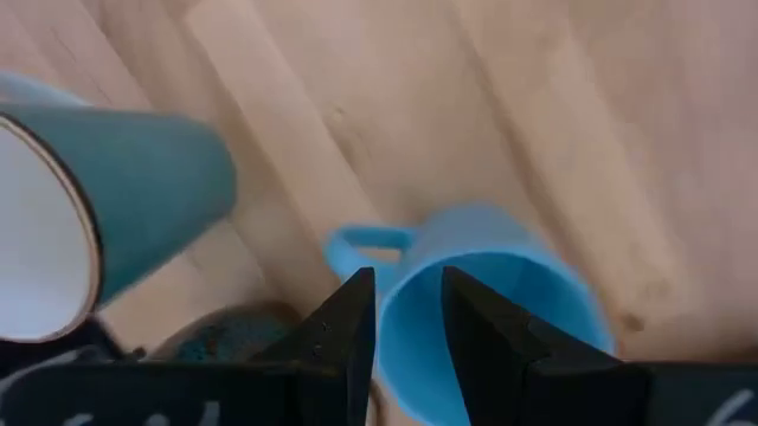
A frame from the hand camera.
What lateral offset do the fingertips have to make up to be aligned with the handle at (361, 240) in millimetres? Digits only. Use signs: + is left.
+20

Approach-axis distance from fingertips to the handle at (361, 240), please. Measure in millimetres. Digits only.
121

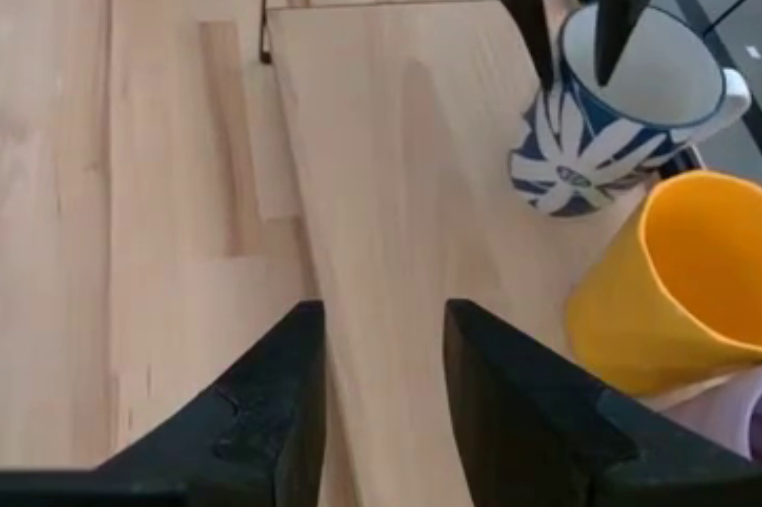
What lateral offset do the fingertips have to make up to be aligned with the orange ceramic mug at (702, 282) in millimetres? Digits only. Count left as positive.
-181

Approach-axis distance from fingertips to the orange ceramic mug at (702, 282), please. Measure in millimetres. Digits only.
218

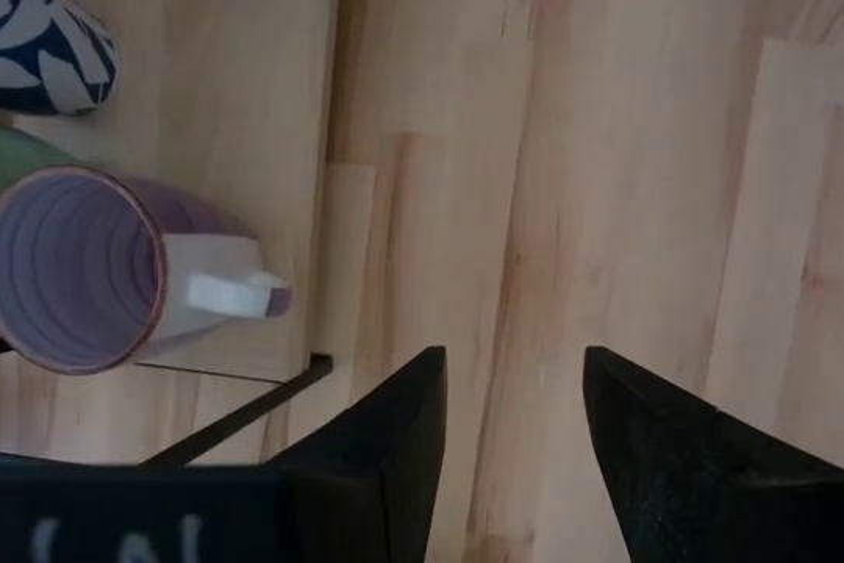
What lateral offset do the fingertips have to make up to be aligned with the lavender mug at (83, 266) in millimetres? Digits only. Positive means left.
+201

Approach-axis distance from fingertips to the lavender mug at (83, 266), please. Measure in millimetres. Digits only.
134

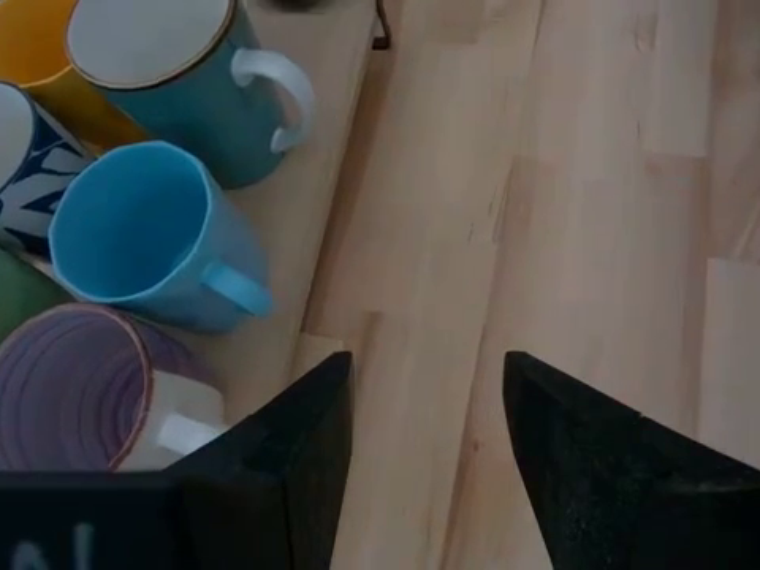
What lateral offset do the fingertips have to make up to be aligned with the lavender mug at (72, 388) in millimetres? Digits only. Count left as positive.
+172

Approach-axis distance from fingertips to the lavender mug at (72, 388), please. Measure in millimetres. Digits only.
129

